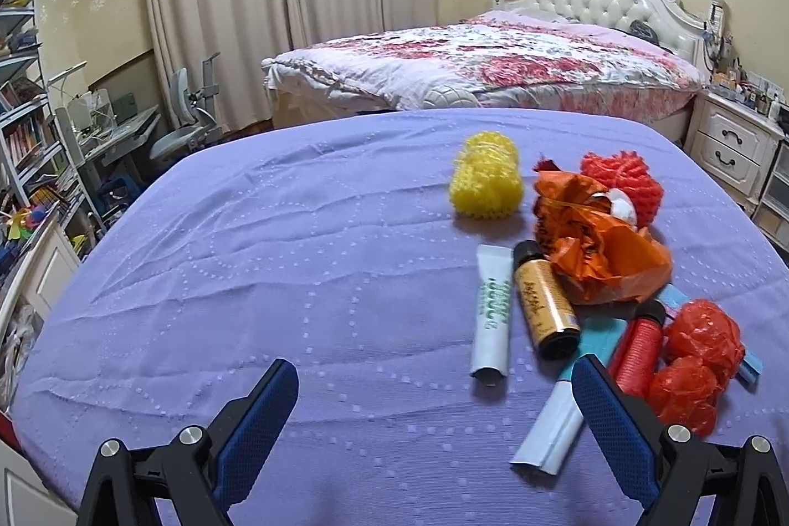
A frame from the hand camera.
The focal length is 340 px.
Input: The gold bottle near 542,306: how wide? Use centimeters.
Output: It's about 2.5 centimeters across.
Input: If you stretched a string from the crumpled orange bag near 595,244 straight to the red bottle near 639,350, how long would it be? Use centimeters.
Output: 6.1 centimeters or so.
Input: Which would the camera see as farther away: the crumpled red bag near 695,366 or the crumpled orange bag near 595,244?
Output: The crumpled orange bag.
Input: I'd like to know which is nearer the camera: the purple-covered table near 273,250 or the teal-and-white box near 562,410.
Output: The teal-and-white box sits closer.
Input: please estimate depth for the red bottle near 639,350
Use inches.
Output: I'd say 5.4 inches.
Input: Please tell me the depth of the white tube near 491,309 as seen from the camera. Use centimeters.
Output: The white tube near 491,309 sits about 17.1 centimeters away.
